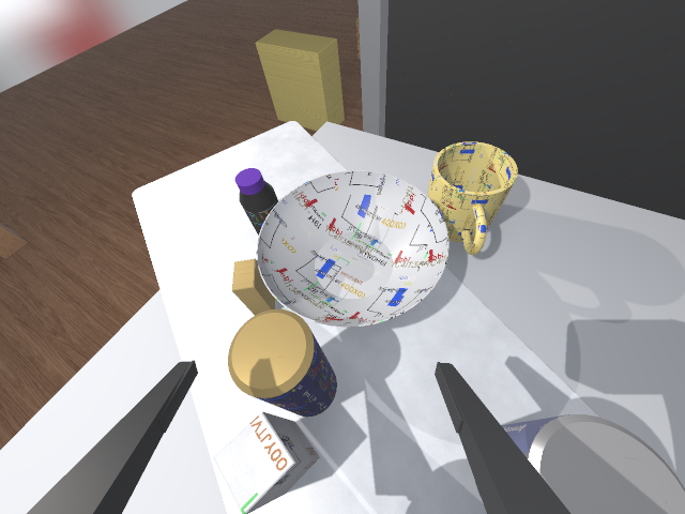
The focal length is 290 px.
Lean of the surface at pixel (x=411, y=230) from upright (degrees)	46
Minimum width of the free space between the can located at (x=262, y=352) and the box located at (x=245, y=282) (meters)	0.062
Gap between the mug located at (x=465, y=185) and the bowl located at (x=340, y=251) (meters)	0.012
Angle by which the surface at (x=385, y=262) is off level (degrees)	0
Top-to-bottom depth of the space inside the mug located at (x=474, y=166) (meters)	0.075
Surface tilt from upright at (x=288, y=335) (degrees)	90
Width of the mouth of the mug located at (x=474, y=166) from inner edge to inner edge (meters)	0.077
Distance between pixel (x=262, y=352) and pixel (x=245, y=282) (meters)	0.117
